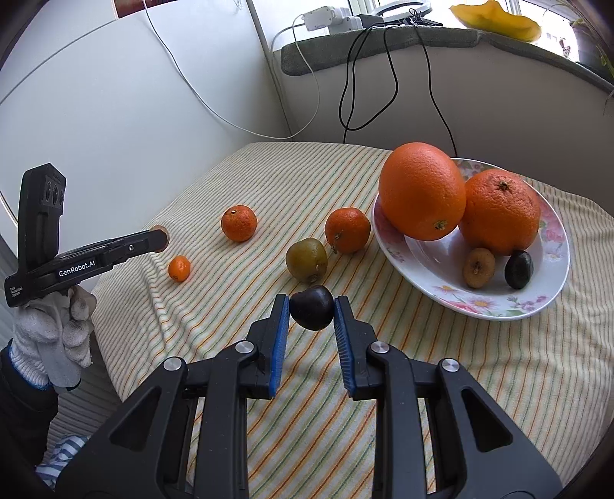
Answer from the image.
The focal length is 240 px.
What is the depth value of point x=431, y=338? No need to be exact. approx. 13cm
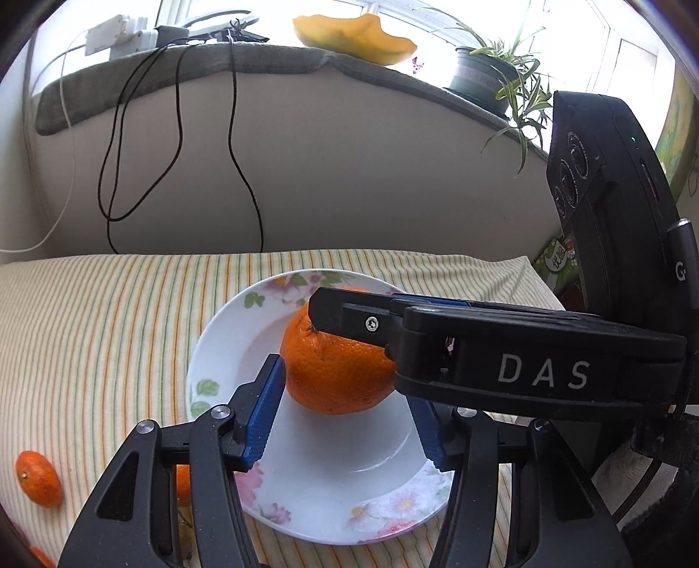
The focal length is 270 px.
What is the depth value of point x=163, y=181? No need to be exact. approx. 27cm
